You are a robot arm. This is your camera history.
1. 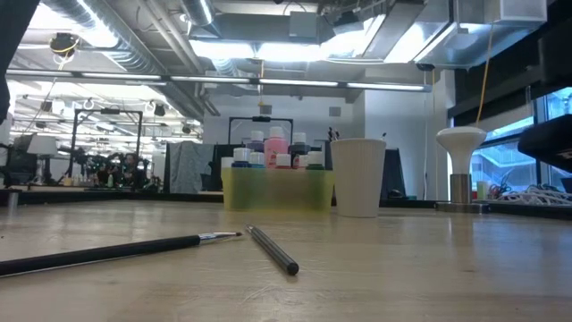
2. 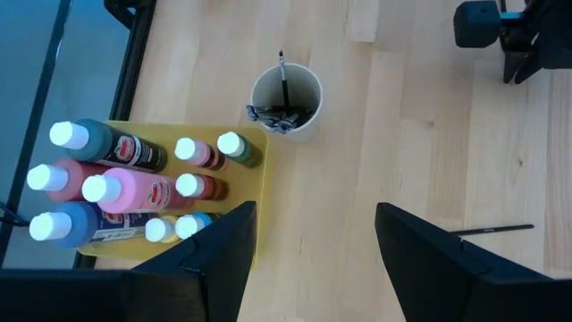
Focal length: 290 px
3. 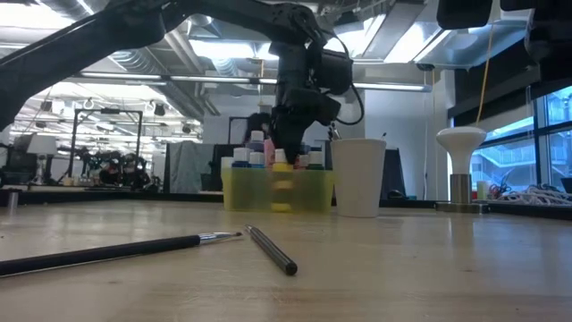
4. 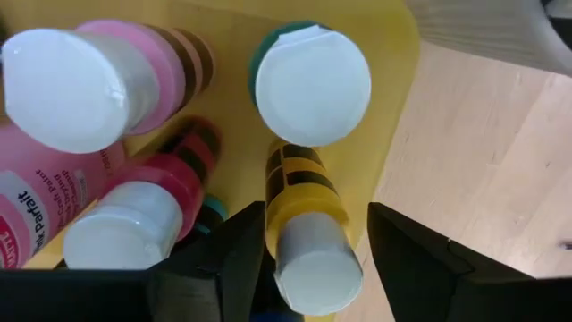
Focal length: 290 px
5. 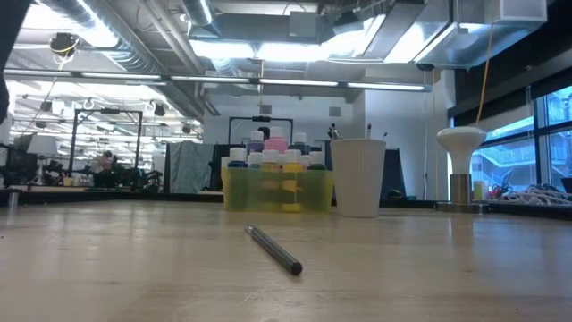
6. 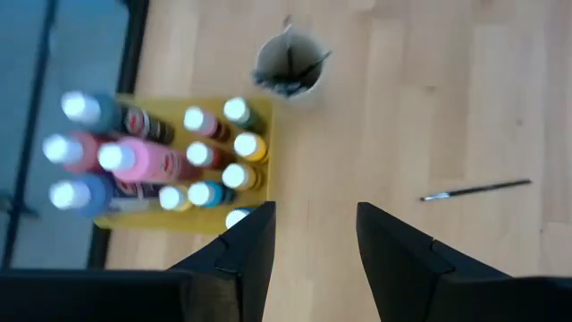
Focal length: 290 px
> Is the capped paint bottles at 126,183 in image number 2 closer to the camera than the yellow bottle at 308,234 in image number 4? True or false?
False.
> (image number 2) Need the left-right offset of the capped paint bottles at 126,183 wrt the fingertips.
Left by 7.2 inches.
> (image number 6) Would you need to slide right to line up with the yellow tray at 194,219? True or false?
False.
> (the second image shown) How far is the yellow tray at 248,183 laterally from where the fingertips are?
Left by 2.8 inches.
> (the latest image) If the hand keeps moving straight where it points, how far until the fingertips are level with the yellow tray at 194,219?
11.5 inches.
